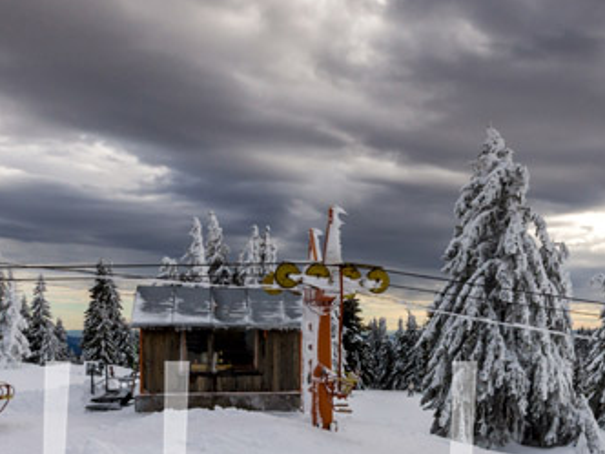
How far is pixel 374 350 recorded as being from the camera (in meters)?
65.7

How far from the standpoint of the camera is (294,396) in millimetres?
21976

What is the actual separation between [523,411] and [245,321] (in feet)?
32.2

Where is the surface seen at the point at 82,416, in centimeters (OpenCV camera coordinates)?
(-653, 623, 2224)

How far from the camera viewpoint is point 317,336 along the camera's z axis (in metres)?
18.5

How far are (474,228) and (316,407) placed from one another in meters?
8.02

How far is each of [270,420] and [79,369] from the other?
113ft

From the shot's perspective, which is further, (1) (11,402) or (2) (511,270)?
(1) (11,402)

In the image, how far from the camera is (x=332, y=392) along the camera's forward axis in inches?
711

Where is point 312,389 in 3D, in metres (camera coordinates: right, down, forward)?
(0.39, 4.69, 18.34)

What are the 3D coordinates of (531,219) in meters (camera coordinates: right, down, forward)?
(7.77, -0.23, 20.97)

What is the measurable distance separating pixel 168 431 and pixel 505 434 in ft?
36.6

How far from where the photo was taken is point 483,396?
66.3ft

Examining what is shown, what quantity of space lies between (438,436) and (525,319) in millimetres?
4952

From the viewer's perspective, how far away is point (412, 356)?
51.3 m

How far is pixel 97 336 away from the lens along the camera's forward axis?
5918 cm

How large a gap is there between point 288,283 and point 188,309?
6899 millimetres

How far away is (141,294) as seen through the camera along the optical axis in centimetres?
2357

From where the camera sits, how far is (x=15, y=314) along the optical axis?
5365cm
